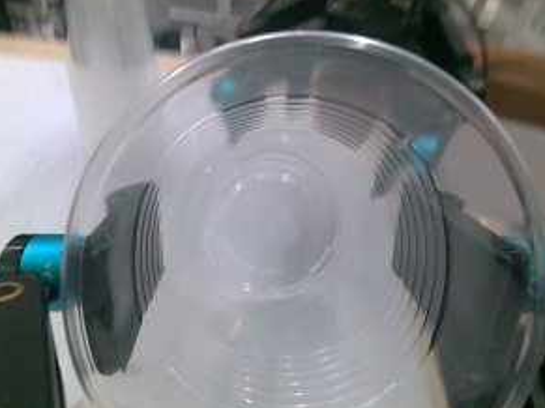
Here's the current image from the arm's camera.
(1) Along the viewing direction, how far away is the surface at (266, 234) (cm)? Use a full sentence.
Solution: The camera is separated from the surface at (266, 234) by 11.9 cm.
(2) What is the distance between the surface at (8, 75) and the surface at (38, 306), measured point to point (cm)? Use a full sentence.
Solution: distance from the surface at (8, 75) to the surface at (38, 306) is roughly 51.4 cm
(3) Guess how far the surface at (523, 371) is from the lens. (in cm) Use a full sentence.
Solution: Measured from the camera, the surface at (523, 371) is 8.4 cm away.
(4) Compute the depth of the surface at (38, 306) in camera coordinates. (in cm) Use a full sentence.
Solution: From the look of it, the surface at (38, 306) is 6.6 cm from the camera.
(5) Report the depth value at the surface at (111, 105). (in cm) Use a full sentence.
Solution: In camera coordinates, the surface at (111, 105) has a depth of 29.8 cm.
